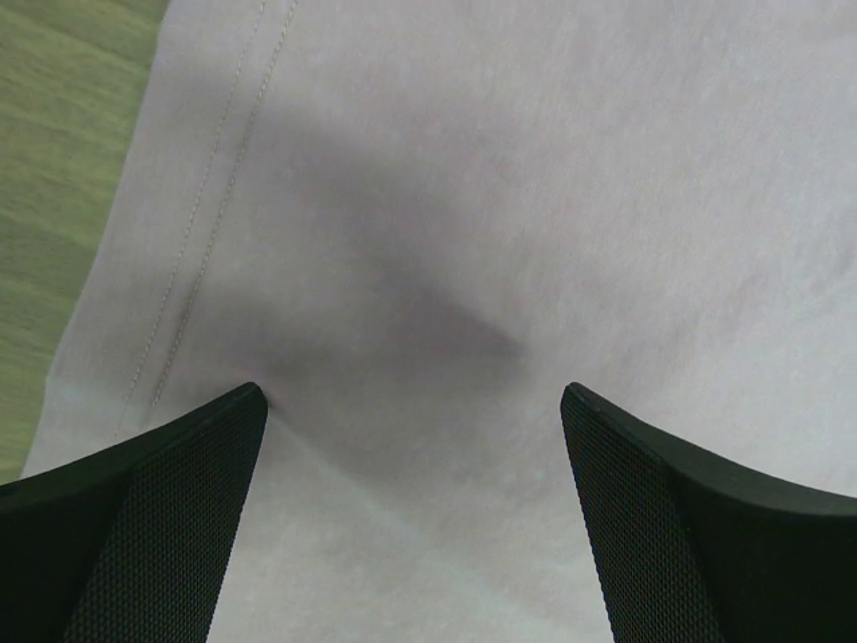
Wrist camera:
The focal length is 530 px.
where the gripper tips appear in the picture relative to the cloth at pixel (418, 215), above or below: below
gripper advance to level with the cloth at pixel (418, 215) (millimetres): 38
